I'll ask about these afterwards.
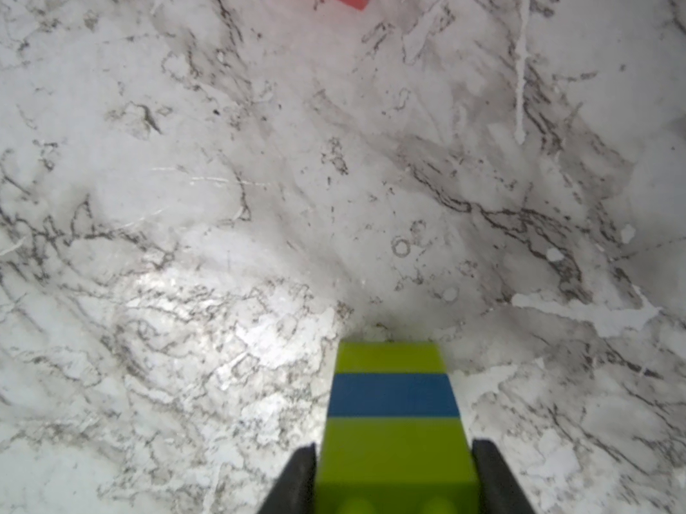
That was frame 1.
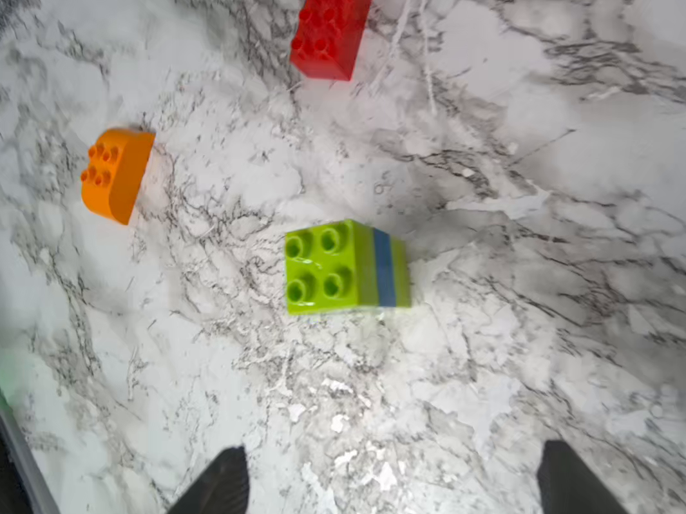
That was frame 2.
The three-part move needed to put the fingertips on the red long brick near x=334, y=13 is 1in left, 3in up and 8in forward.
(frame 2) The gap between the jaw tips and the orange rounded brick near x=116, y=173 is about 11in.
